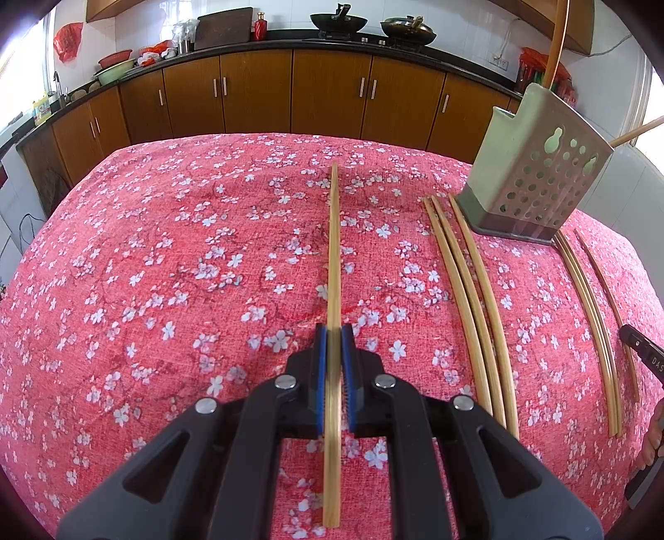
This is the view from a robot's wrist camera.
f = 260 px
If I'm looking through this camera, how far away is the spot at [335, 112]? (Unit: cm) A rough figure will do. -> 113 centimetres
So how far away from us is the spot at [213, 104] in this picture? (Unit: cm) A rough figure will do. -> 107 centimetres
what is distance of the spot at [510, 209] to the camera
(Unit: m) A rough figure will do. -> 0.18 metres
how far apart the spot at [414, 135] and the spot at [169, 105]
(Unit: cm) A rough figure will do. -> 143 centimetres
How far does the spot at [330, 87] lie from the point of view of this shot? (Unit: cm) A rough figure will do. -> 102 centimetres
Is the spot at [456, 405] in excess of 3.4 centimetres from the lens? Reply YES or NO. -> YES
